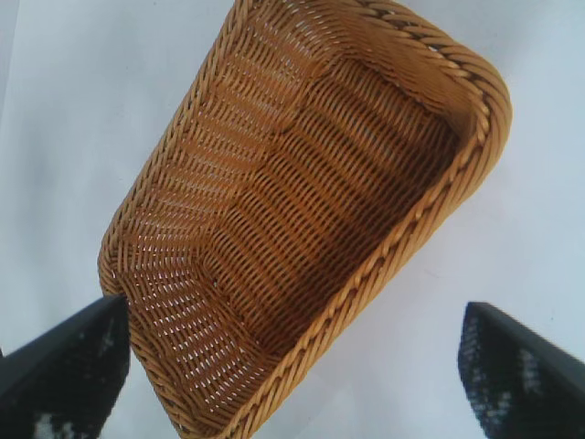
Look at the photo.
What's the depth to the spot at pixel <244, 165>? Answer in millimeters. Roughly 372 millimeters.
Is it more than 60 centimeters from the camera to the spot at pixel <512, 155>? No.
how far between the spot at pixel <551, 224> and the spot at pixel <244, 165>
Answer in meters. Roughly 0.217 meters.
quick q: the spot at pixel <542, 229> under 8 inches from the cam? No.
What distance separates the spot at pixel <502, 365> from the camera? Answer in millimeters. Roughly 101 millimeters.
